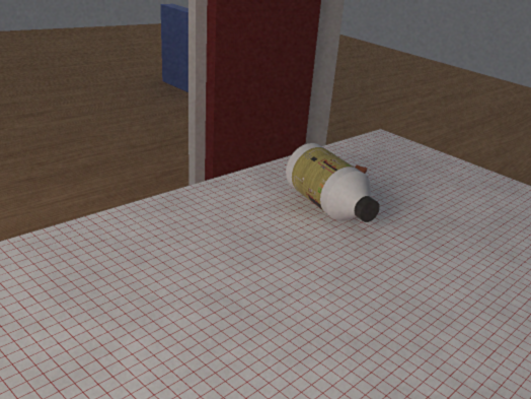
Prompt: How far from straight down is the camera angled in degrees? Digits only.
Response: 64

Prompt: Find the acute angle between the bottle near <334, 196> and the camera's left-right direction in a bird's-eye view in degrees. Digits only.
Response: 61

